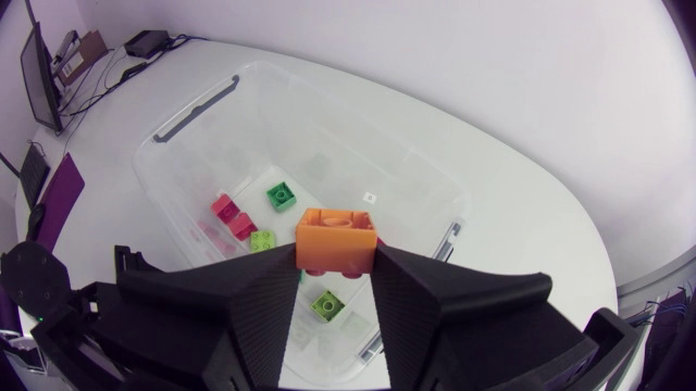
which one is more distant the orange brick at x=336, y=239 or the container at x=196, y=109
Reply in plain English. Of the orange brick at x=336, y=239 and the container at x=196, y=109, the one sitting further away is the container.
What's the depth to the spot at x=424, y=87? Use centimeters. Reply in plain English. The distance between the lens and the spot at x=424, y=87 is 47.7 cm.
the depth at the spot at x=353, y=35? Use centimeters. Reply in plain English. From where the picture was taken, the spot at x=353, y=35 is about 45.3 cm away.
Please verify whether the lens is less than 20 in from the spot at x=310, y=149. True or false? true
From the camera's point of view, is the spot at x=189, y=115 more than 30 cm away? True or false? false
